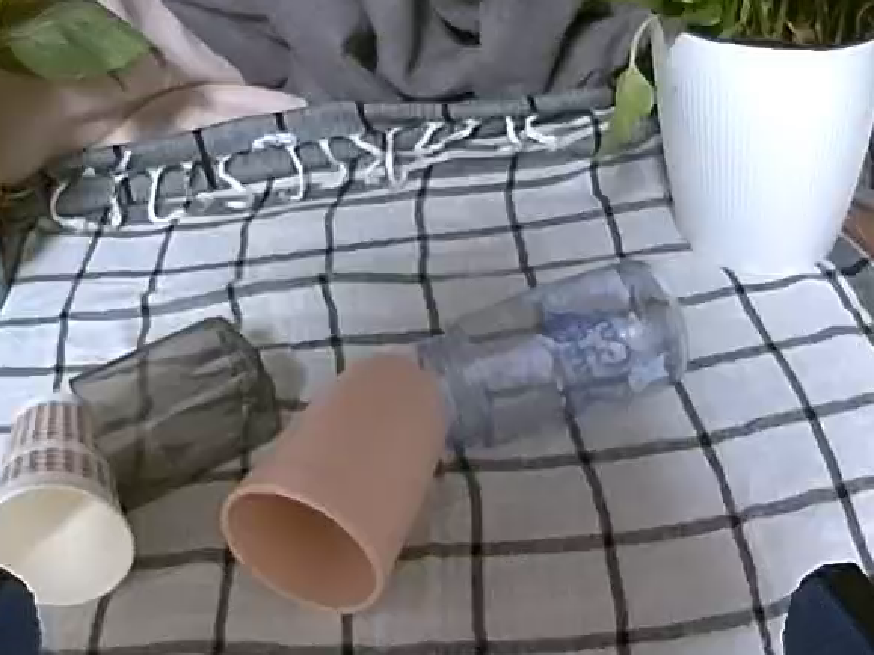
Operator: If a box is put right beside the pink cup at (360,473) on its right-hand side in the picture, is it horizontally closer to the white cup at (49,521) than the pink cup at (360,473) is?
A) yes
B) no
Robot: B
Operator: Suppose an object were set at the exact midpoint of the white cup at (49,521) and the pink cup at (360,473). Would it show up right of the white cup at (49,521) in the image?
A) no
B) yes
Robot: B
